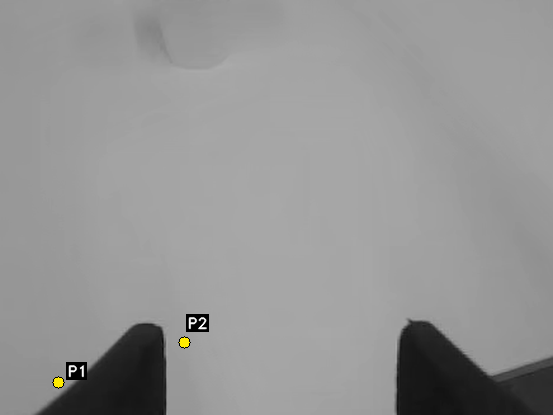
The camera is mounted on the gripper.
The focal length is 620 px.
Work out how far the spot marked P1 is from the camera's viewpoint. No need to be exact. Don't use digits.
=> fourteen inches
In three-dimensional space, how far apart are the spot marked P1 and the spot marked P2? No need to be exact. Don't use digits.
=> three inches
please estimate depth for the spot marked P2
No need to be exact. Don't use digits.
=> fifteen inches
